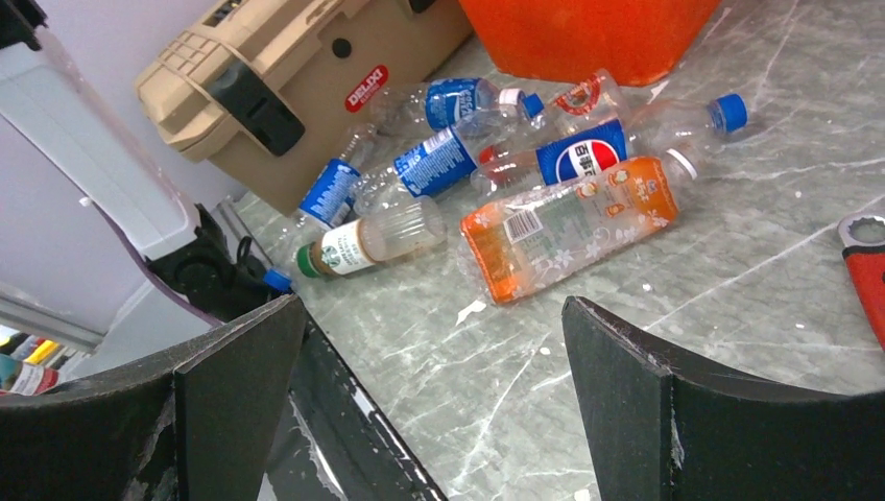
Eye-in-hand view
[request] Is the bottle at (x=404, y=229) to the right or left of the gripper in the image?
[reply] Left
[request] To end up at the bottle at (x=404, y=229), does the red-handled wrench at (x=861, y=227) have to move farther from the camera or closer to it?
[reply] Farther
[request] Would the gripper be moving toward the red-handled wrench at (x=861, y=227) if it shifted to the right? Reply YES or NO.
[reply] YES
